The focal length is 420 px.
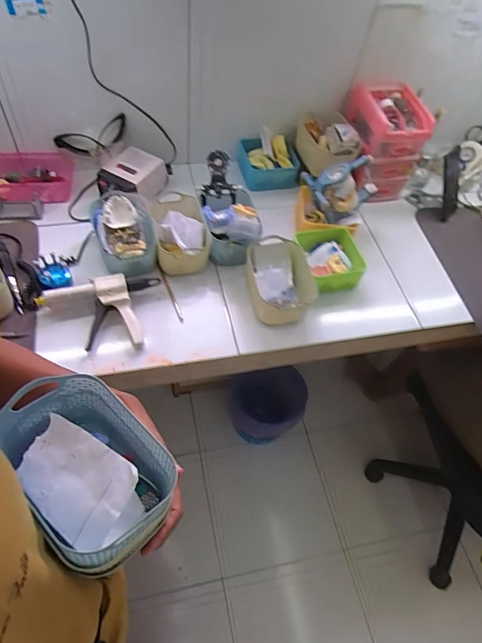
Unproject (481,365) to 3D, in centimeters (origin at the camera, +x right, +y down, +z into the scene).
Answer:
(67.5, 12.5, 120.5)

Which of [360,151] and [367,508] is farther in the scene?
[367,508]

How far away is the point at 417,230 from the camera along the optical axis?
47.80 inches

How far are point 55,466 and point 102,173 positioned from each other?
0.757 meters

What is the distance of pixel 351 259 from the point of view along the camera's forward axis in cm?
99.4

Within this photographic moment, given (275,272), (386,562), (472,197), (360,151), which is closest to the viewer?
(275,272)

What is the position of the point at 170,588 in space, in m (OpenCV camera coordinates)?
(-0.208, 0.791, 1.226)

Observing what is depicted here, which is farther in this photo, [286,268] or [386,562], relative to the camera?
[386,562]

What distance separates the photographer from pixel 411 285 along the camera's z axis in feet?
4.781

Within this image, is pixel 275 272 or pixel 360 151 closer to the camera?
pixel 275 272

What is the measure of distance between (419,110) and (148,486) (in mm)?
1029

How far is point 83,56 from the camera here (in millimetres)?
866

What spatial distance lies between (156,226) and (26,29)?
0.432 m

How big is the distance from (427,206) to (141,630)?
140.3 centimetres

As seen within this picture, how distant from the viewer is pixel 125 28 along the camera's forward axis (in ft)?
3.291

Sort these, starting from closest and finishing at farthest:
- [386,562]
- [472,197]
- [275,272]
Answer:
[275,272] → [472,197] → [386,562]

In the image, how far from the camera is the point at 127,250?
839 mm

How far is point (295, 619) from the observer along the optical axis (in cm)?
124.1

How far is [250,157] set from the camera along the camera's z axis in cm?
110.1

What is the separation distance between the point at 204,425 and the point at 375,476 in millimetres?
612

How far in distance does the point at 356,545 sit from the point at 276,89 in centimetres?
139.4

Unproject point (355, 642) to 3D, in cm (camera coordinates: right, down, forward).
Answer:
(33.6, 94.0, 121.7)

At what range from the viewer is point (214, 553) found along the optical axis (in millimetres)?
1304
